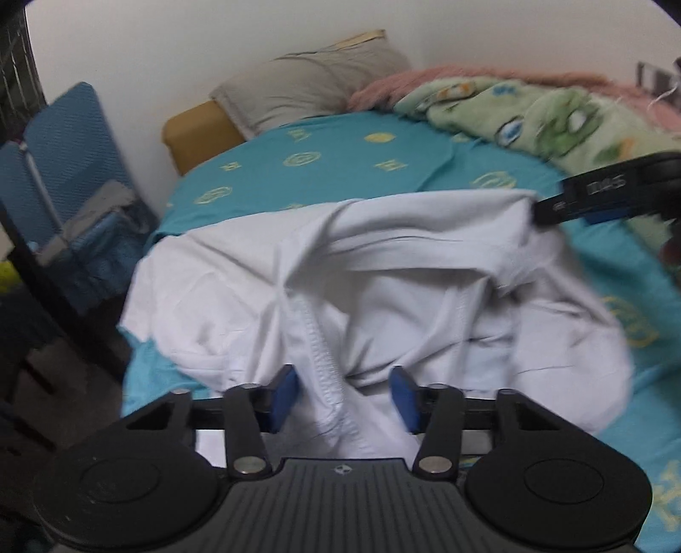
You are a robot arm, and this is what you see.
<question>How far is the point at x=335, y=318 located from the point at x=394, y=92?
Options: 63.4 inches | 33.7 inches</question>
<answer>33.7 inches</answer>
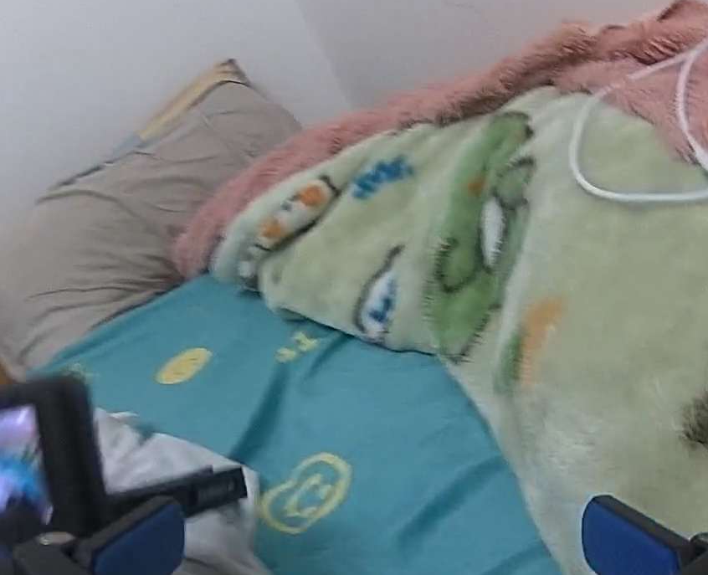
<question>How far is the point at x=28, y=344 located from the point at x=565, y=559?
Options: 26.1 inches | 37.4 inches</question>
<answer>37.4 inches</answer>
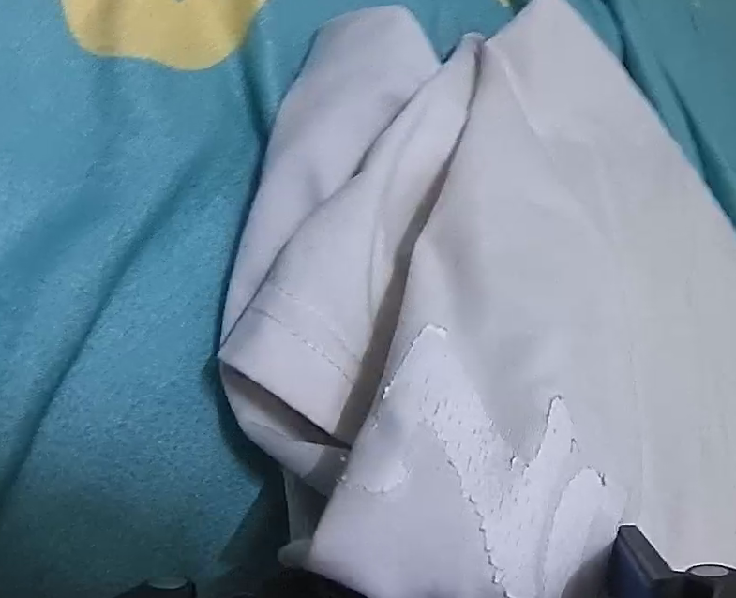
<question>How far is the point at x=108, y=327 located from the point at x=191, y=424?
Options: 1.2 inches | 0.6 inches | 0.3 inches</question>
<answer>1.2 inches</answer>
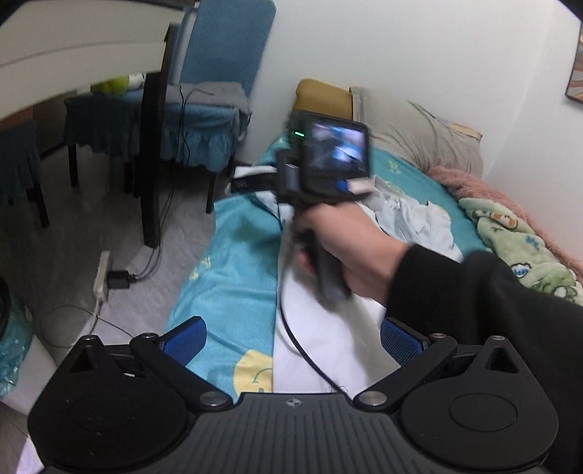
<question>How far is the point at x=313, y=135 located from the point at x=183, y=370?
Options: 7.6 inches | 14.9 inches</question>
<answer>7.6 inches</answer>
